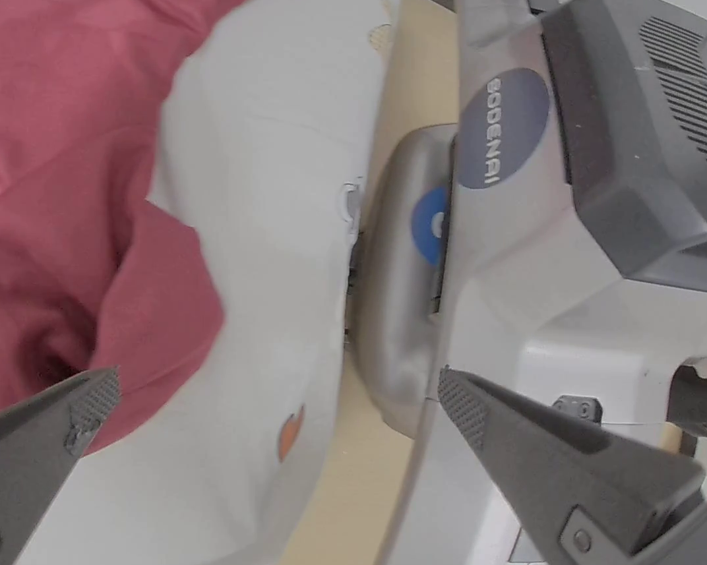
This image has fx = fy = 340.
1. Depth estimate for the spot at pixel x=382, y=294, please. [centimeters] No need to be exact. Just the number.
37
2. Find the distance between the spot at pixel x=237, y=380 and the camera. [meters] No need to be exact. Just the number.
0.16
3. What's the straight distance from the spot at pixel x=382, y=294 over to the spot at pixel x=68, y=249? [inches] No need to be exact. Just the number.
12
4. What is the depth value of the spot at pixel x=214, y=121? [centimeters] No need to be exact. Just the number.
16
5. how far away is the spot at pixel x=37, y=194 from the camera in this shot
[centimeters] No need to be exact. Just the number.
9
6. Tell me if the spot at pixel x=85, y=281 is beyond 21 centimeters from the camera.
no
